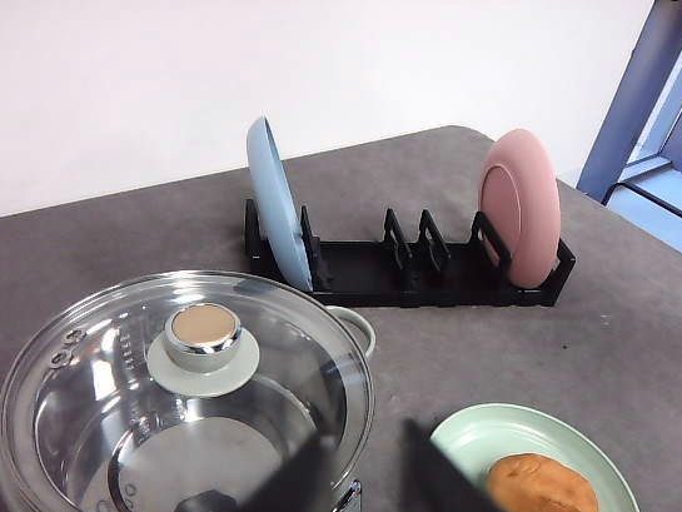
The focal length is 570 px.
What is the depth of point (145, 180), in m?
0.82
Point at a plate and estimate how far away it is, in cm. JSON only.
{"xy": [476, 437], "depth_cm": 57.0}
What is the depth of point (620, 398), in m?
0.66
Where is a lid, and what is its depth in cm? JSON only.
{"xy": [192, 435], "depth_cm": 45.9}
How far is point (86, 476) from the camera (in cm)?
41.8
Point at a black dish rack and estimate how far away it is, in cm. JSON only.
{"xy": [394, 272], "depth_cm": 75.0}
